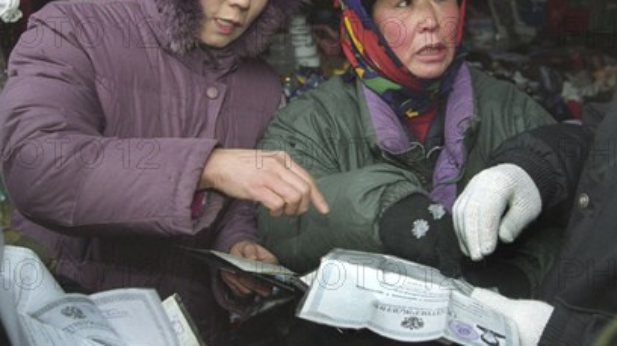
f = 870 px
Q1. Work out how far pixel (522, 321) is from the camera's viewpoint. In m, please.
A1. ~1.209 meters

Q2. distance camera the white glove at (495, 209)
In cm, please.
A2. ~129.8 centimeters

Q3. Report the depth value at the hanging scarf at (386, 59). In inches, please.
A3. ~62.5 inches

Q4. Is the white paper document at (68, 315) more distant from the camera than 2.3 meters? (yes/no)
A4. no

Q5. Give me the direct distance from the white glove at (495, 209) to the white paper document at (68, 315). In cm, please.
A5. ~60.1 centimeters

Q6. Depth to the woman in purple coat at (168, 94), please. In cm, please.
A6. ~149.6 centimeters

